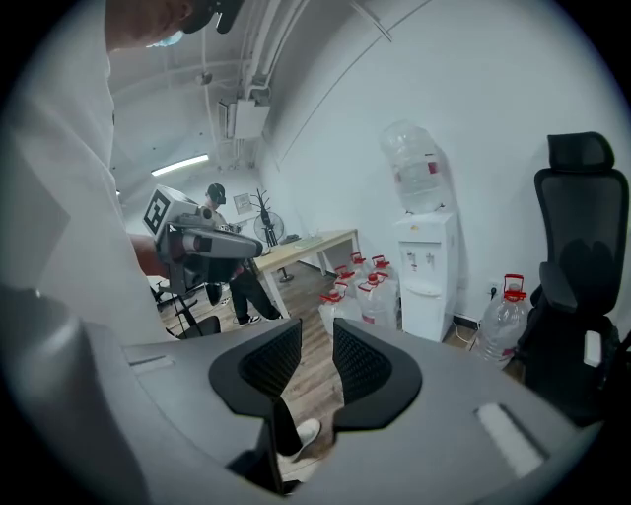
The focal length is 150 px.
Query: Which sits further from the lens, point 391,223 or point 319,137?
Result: point 319,137
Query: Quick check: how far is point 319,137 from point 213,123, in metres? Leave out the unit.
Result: 2.06
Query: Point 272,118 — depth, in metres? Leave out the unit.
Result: 2.20
